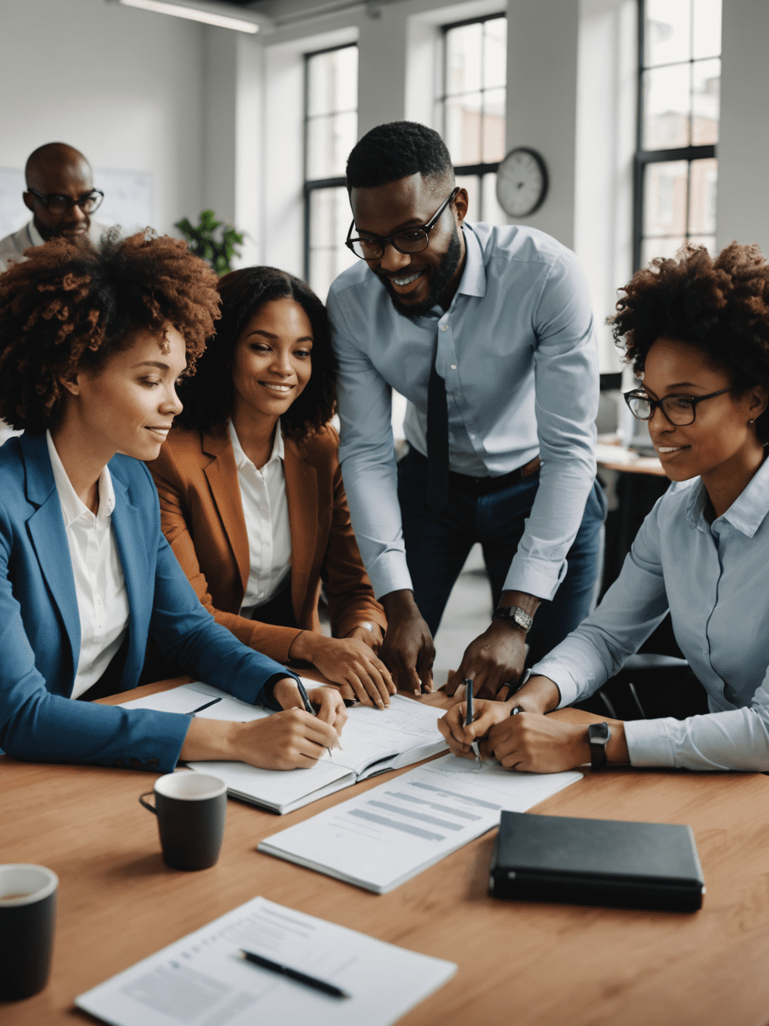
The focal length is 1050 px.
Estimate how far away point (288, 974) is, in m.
0.851
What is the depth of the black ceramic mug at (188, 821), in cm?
102.3
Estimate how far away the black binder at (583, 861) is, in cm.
98.8
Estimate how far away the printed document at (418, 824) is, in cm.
113.5
